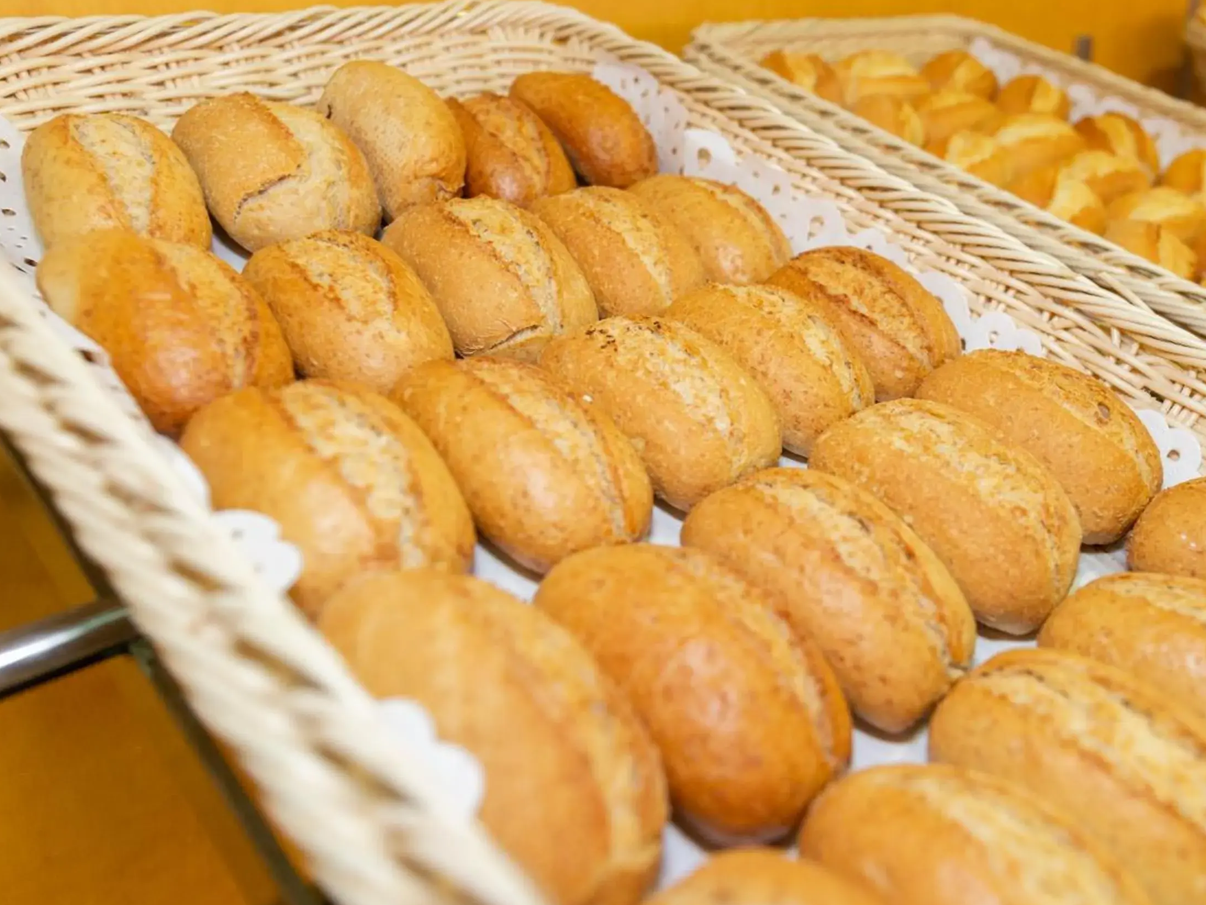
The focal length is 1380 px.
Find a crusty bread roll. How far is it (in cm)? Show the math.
Location: (519, 731)
Opposite edges: (384, 576), (651, 886)
Size in pixels = sqrt((651 - 384)^2 + (886 - 576)^2) = 409 px
Real size: about 9.2 cm
Distance = focal length * real size / size in pixels = 1380 * 9.2 / 409 = 31.0 cm
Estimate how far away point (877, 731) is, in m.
0.40
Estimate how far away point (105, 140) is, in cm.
46.3
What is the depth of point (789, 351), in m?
0.48
